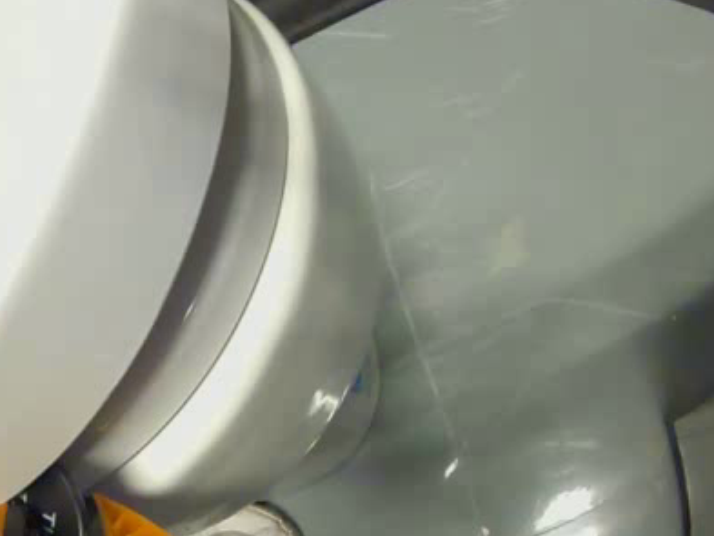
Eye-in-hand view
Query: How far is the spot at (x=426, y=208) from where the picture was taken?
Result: The spot at (x=426, y=208) sits 20.5in from the camera.
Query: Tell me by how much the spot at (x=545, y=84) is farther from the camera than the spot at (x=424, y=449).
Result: Subtracting the depth of the spot at (x=424, y=449) from that of the spot at (x=545, y=84) gives 3.2in.
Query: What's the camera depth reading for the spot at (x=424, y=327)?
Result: From the viewpoint of this photo, the spot at (x=424, y=327) is 18.8in away.
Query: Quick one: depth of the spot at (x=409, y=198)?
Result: From where the picture was taken, the spot at (x=409, y=198) is about 20.9in away.
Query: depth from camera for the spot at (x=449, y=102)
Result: The camera is separated from the spot at (x=449, y=102) by 21.8in.
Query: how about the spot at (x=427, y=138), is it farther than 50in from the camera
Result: No
